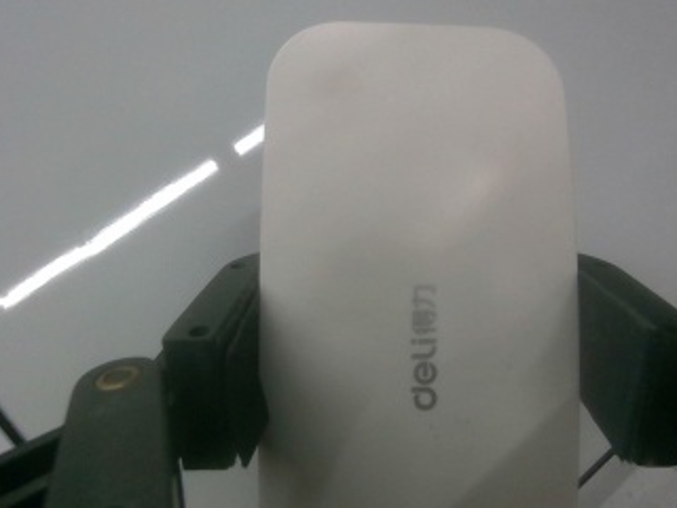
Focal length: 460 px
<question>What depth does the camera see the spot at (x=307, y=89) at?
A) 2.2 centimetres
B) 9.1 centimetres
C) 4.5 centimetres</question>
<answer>B) 9.1 centimetres</answer>
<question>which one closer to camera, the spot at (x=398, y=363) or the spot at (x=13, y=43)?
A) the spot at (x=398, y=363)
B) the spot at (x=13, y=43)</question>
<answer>A) the spot at (x=398, y=363)</answer>
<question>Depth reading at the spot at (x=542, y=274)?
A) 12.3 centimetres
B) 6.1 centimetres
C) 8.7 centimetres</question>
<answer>C) 8.7 centimetres</answer>
